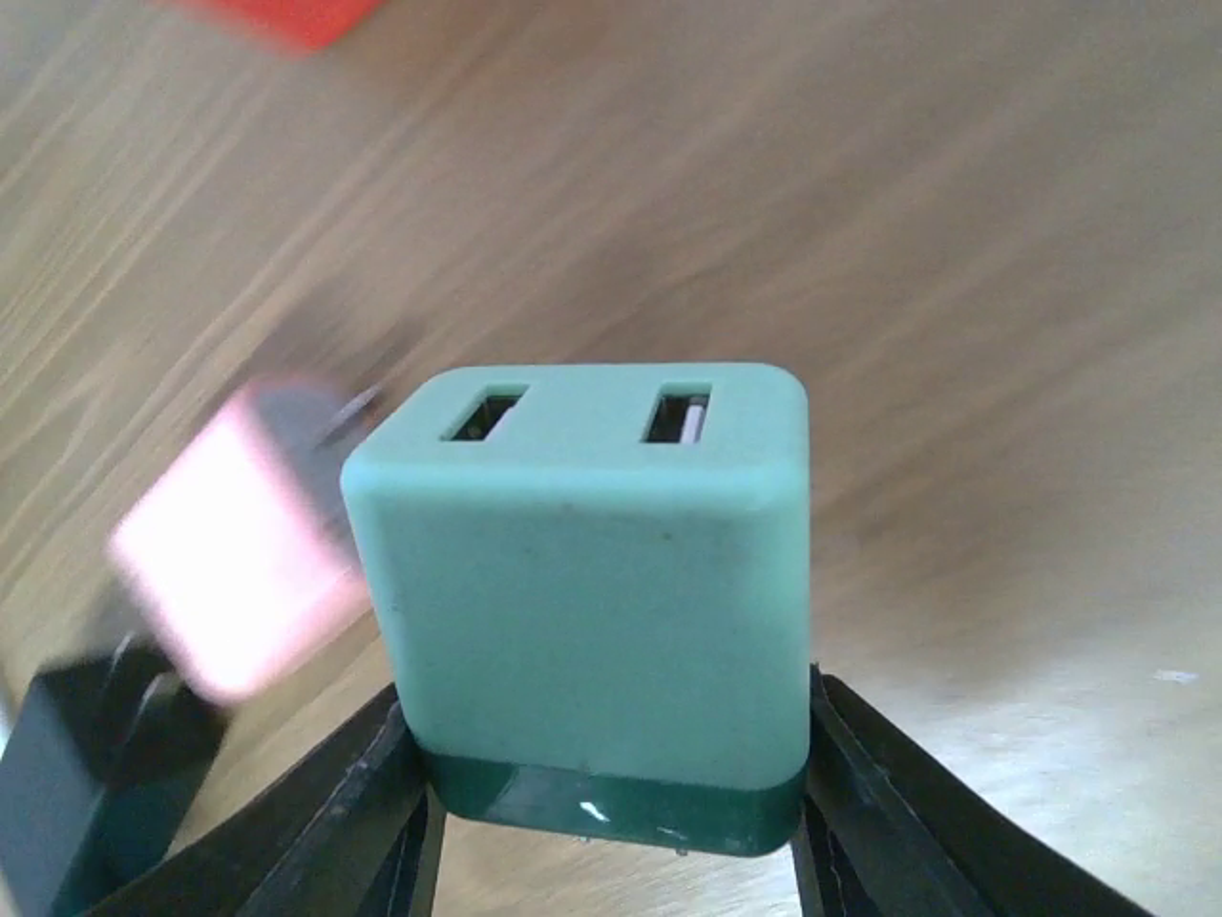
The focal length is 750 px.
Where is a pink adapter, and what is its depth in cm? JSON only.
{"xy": [235, 553], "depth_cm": 12.5}
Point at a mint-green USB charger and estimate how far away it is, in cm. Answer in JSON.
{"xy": [583, 535], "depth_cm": 6.0}
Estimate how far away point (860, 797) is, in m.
0.067
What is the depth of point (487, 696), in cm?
7.1
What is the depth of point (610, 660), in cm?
6.6
